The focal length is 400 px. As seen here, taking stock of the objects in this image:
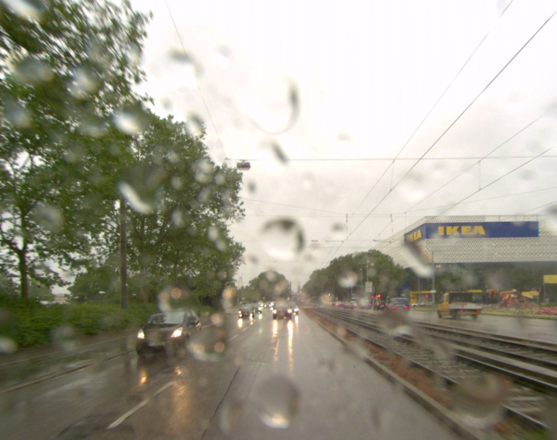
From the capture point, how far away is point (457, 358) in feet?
33.4

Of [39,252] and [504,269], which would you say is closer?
[39,252]

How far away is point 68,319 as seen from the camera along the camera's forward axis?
16.8 meters

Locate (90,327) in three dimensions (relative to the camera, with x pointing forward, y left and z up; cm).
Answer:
(1941, 937, -537)

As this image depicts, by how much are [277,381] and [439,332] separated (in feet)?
47.3

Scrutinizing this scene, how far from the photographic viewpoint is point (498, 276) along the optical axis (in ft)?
178

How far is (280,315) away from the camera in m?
36.2

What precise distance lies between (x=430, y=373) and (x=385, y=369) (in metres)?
1.15

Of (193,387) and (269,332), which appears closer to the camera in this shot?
(193,387)

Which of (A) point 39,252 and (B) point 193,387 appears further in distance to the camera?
(A) point 39,252

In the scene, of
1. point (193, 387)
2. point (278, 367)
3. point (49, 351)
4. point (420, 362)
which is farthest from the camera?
point (49, 351)

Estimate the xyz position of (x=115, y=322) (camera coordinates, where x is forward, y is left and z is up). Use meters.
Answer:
(22.12, 9.25, -5.78)

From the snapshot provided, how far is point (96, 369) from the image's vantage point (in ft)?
34.7

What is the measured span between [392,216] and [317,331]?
10.7 m

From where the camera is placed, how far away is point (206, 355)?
1236cm

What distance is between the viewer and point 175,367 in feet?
37.4

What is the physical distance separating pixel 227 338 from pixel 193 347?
20.6ft

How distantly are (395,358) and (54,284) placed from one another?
1477 centimetres

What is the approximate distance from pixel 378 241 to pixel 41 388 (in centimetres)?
2184

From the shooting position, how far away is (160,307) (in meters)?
31.3

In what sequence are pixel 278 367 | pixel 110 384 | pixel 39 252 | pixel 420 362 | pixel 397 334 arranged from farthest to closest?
pixel 397 334
pixel 39 252
pixel 420 362
pixel 278 367
pixel 110 384

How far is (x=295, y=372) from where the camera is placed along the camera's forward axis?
8.22 meters

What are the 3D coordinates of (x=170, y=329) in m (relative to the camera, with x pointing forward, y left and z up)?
(11.80, 3.27, -3.31)
